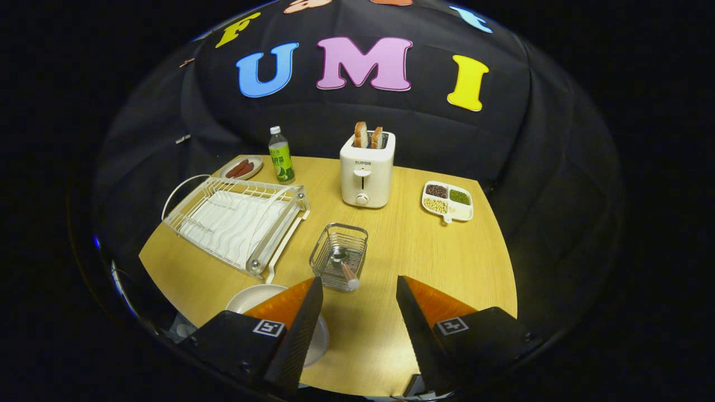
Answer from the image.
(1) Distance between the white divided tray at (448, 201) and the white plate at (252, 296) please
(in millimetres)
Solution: 508
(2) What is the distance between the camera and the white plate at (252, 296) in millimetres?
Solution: 243
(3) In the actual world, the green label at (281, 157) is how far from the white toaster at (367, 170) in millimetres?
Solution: 280
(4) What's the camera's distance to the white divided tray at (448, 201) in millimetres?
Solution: 447
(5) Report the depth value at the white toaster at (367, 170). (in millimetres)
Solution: 383
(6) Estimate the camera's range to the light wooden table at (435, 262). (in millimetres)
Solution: 326
